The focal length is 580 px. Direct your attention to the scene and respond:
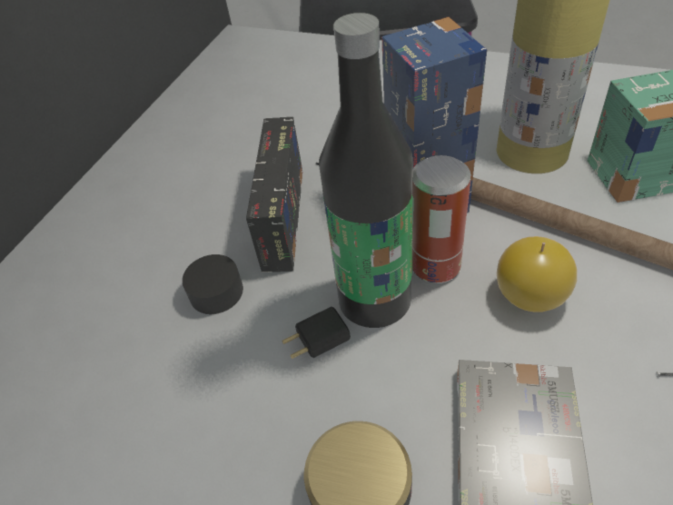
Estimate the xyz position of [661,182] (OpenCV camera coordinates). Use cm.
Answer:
(36.1, -7.8, 65.3)

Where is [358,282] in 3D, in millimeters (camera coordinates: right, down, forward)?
(20, 28, 535)

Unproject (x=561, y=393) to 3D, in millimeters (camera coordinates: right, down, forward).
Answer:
(191, 120, 500)

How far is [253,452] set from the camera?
510mm

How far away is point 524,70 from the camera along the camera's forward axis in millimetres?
625

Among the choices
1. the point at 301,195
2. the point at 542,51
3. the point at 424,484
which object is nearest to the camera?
the point at 424,484

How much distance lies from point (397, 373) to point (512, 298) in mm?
131

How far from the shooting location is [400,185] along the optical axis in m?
0.46

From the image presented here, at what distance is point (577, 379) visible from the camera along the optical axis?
530mm

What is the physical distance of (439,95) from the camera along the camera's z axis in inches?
21.29

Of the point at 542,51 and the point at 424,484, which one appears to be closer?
the point at 424,484

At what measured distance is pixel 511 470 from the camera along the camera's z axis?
1.514ft

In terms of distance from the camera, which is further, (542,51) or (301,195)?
(301,195)

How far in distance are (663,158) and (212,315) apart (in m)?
0.51

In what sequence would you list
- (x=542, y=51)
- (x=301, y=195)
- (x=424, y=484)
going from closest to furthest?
(x=424, y=484) < (x=542, y=51) < (x=301, y=195)

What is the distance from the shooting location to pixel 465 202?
53.7 cm

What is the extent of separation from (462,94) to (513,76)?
0.425ft

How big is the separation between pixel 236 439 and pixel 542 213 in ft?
1.30

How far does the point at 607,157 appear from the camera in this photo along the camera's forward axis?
2.199ft

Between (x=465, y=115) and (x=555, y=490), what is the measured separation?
0.34 meters

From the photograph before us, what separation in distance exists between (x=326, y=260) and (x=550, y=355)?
25.0cm

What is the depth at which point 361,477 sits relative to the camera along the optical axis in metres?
0.45
